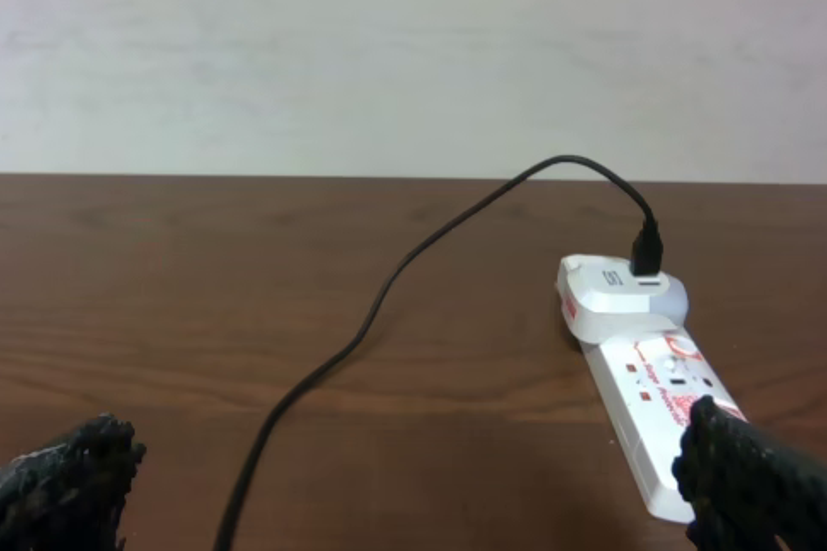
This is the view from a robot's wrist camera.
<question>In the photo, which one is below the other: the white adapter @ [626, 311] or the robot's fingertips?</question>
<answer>The robot's fingertips.</answer>
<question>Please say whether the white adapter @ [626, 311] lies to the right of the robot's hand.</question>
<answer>Yes.</answer>
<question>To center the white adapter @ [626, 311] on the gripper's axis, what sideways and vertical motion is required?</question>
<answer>Right 138mm, down 93mm.</answer>
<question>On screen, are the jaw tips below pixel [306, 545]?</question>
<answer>No.</answer>
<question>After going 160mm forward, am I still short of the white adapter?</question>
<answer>Yes.</answer>
